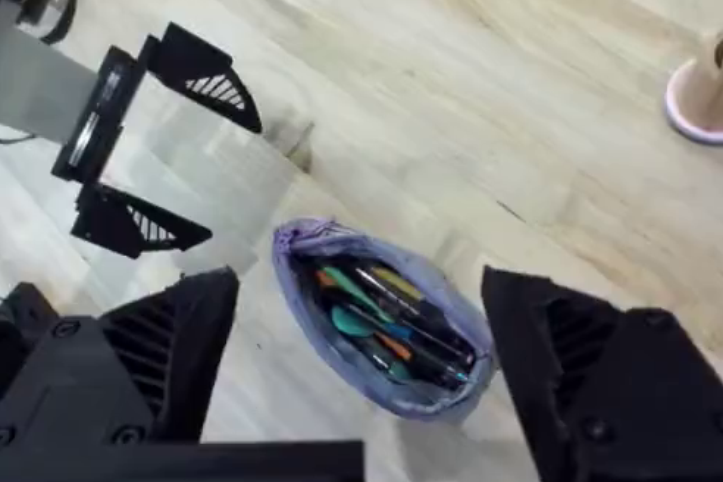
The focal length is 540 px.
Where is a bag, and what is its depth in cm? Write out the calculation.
Position in the image: (312, 237)
Edge pixels: (288, 222), (474, 408)
Span in the image = √((474 − 288)² + (408 − 222)²) = 263 px
Actual span ≈ 21.8 cm
Distance = focal length × actual span / span in the image = 540 × 21.8 / 263 = 44.8 cm
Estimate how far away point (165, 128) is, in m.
0.610
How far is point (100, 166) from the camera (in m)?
0.398
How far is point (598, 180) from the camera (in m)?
0.466
